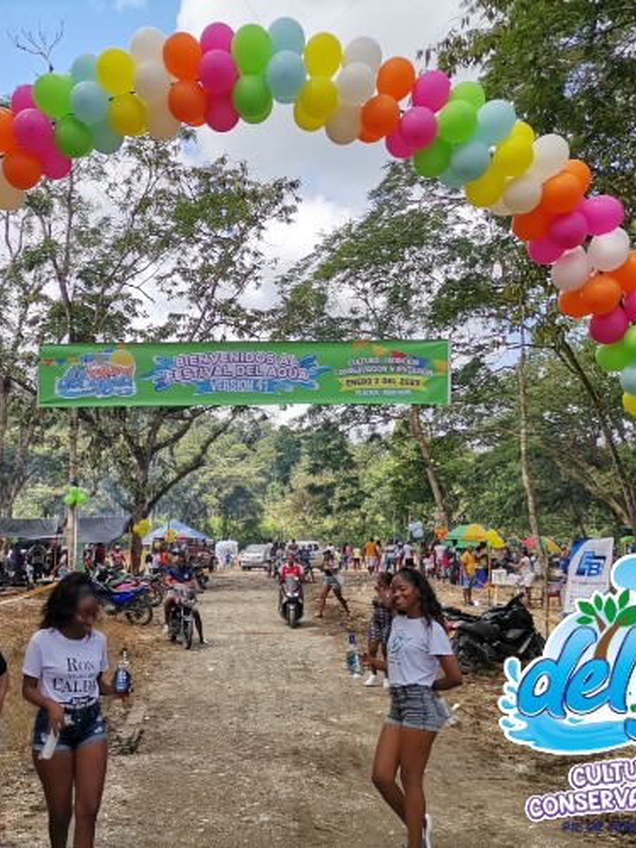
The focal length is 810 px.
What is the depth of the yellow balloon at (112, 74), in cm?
551.6
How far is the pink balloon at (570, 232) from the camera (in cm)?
563.3
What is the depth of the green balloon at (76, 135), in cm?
566.0
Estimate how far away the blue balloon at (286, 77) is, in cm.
542.8
